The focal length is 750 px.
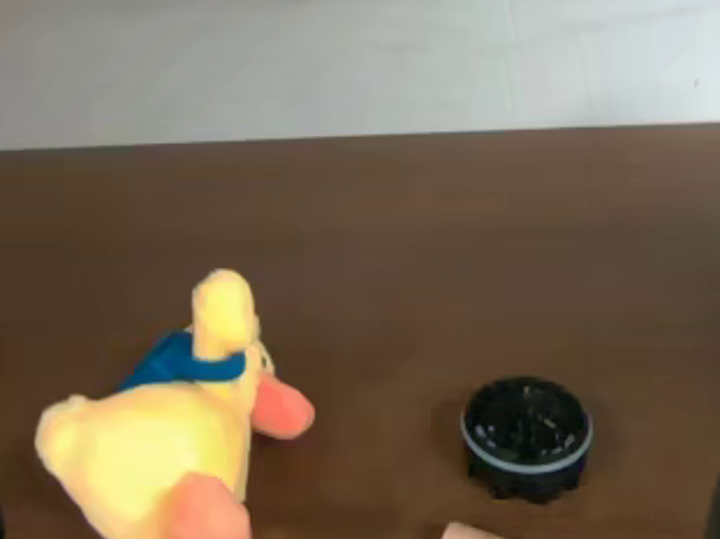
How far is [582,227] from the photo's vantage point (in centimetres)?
47.2

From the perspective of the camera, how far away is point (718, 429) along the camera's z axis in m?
0.325

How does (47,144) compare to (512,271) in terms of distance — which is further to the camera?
(47,144)

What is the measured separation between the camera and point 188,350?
315 mm

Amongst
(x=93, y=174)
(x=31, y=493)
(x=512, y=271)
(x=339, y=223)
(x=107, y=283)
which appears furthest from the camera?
(x=93, y=174)

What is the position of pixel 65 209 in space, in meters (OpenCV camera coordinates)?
(-0.226, -0.047, 0.574)

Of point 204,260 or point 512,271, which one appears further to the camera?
point 204,260

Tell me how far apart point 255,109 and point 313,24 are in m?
0.091

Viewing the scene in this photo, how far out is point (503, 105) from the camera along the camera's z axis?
601mm

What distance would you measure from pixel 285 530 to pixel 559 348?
0.163 meters

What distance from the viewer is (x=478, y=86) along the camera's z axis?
59.6 cm

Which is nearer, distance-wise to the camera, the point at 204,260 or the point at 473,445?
the point at 473,445

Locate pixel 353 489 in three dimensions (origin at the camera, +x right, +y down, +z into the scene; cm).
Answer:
(-0.3, 9.2, 32.0)

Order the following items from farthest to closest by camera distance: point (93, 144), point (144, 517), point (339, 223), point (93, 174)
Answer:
point (93, 144)
point (93, 174)
point (339, 223)
point (144, 517)

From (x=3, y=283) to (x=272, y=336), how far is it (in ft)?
0.670

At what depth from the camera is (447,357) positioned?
15.09 inches

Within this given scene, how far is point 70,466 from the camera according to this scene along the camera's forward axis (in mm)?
274

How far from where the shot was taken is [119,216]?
1.827 feet

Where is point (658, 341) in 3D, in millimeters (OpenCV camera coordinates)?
(149, 36, 376)

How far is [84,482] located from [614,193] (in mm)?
379

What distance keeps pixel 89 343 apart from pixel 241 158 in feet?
0.792

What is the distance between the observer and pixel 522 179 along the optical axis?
0.535m

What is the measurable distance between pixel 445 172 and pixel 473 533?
327 mm
